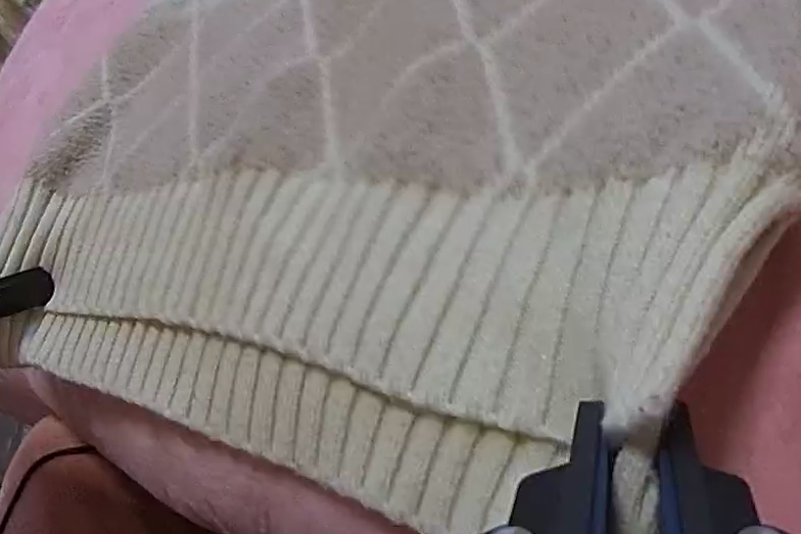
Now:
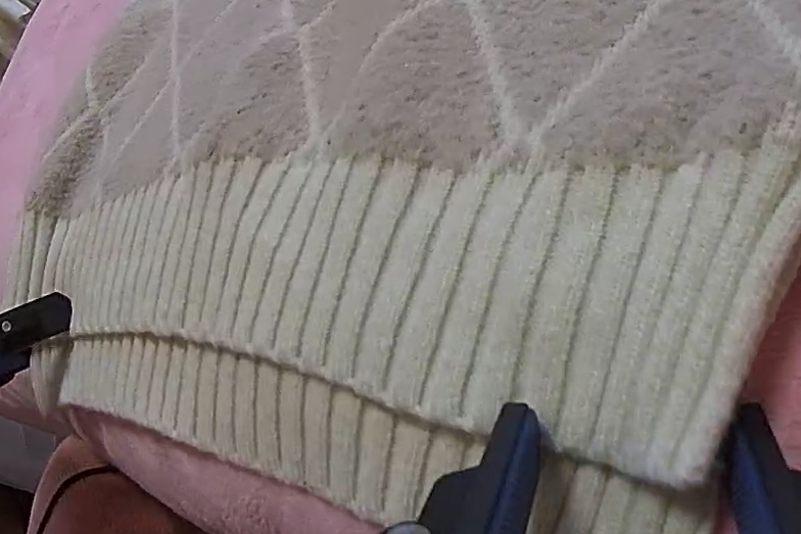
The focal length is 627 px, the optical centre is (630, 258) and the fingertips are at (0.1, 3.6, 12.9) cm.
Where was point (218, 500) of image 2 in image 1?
[209, 483]
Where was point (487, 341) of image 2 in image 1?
[483, 339]
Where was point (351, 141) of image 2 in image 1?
[370, 165]
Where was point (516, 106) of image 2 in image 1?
[517, 141]
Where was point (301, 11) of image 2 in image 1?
[324, 42]
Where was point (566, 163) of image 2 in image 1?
[558, 189]
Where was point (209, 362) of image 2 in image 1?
[214, 350]
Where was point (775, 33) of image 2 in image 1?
[748, 77]
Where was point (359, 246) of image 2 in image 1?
[369, 254]
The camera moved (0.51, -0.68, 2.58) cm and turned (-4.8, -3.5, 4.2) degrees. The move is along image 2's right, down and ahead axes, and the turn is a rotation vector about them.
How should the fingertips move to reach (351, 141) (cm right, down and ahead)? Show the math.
Same point in image 1: (370, 165)
Lens distortion: noticeable, but triangulation still works here
Corrected for the turn = (370, 165) rotated by (4.8, 3.5, -4.2) degrees = (402, 131)
Shift in x = 402 - 351 = 51 px
Pixels from centre = 402 - 630 = -228 px
Depth = (focal length * move right - pixels from centre * move ahead) / shift = (627 * 0.51 - (-228) * 2.58) / 51 = (319.77 - (-588.24)) / 51 = 908.01 / 51 = 17.8 cm
Right of the camera ~ -8.6 cm
Down from the camera ~ -3.6 cm
From the fingertips = (right, down, depth) - fingertips = (-8.6, -3.6, 17.8) - (0.1, 3.6, 12.9) = (-8.7, -7.2, 4.9) cm
Is that point where the fingertips would close? no
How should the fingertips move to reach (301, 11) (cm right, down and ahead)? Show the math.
Same point in image 1: (324, 42)
Lens distortion: too large to triangulate
Depth by eye ~ 21.2 cm
Right of the camera ~ -13.2 cm
Down from the camera ~ -9.9 cm
From the fingertips = (right, down, depth) - fingertips = (-13.2, -9.9, 21.2) - (0.1, 3.6, 12.9) = (-13.3, -13.5, 8.3) cm
Is that point where the fingertips would close? no
